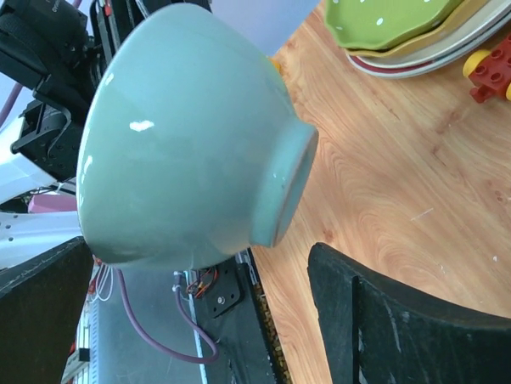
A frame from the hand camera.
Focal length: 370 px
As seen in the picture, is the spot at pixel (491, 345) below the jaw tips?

yes

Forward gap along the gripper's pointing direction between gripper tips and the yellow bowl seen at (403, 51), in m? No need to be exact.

0.26

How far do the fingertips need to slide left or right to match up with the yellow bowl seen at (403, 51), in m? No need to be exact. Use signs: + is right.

+0.19

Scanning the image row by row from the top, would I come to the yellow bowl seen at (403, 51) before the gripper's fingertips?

yes

